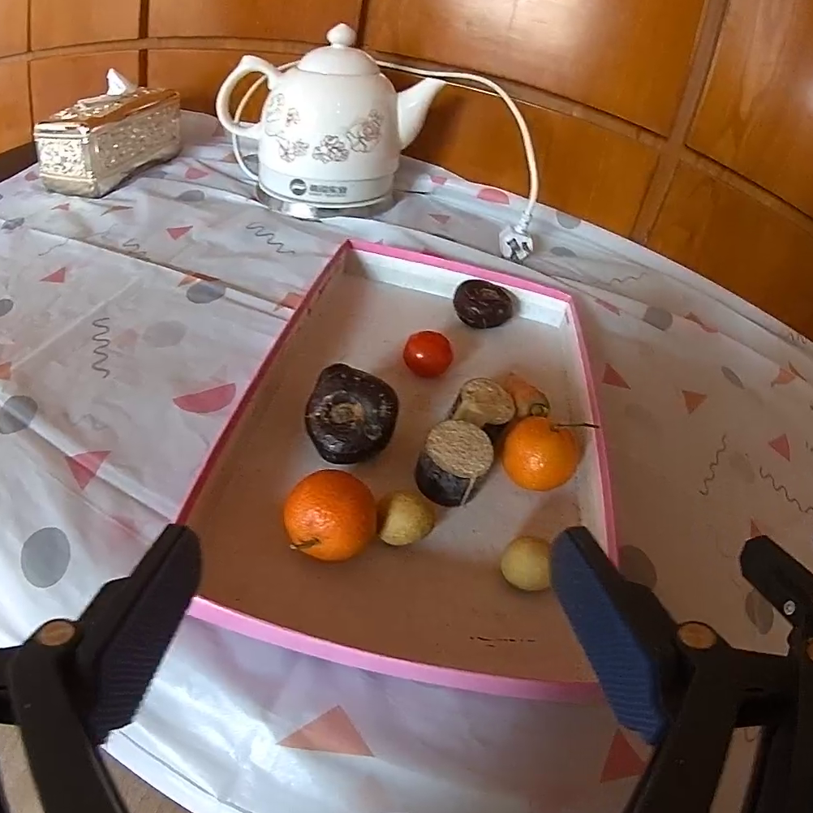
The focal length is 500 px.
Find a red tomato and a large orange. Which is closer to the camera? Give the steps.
Red tomato: pixel (426, 355), depth ~ 29.7 cm
Large orange: pixel (331, 520), depth ~ 19.1 cm
Comparison: 19.1 < 29.7
Answer: large orange
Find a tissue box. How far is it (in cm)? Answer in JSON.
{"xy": [92, 143], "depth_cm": 44.0}
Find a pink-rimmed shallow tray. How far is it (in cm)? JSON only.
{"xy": [430, 612], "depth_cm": 19.9}
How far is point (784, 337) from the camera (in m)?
0.458
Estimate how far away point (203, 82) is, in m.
0.598
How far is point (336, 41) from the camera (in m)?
0.399
